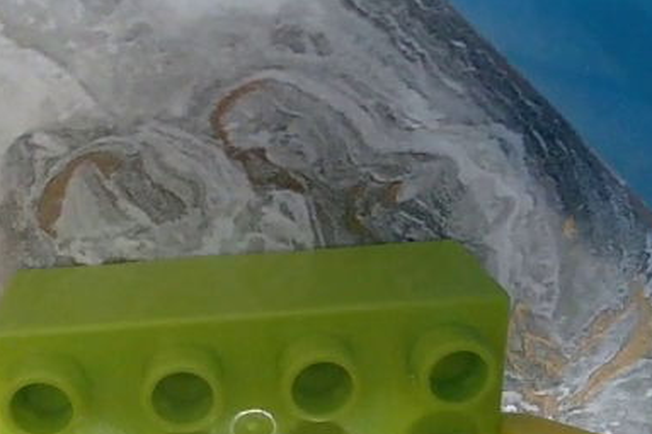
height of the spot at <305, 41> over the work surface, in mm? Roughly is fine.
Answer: 0 millimetres
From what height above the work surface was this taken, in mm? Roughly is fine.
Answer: 89 millimetres
